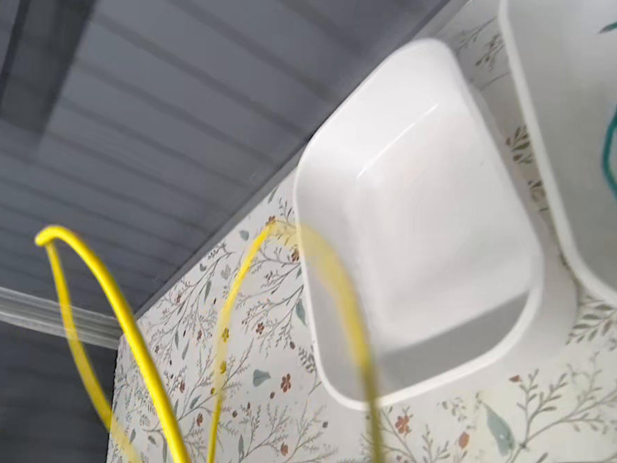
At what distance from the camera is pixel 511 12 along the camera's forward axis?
33.3 centimetres

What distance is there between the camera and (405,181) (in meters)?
0.44

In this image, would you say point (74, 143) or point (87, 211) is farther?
point (87, 211)

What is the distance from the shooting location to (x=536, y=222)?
278 millimetres

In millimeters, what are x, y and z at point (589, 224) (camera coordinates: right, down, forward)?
(132, -1, 265)

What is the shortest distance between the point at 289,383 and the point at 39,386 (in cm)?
59.1

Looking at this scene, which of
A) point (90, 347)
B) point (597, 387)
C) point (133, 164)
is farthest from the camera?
point (90, 347)

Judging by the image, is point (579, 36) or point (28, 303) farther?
point (28, 303)

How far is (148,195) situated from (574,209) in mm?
529

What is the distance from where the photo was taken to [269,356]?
1.653ft

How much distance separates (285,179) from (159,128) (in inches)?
6.61

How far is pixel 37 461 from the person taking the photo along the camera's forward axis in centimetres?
71.4

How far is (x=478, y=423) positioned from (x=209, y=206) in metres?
0.47

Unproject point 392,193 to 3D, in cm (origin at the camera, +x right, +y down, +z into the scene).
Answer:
(6.7, -2.9, 44.3)

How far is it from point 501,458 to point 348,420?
12.6cm

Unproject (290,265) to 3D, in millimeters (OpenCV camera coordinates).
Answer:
(-25, 37, 526)

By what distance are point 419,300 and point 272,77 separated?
286 mm

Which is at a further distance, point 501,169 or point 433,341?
point 433,341

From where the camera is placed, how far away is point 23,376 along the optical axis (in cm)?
76.5

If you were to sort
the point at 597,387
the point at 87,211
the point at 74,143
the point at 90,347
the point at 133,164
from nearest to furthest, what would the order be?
the point at 597,387
the point at 74,143
the point at 133,164
the point at 87,211
the point at 90,347

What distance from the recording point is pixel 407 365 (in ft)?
1.21

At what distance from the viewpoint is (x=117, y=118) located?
1.765ft

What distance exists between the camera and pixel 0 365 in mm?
745
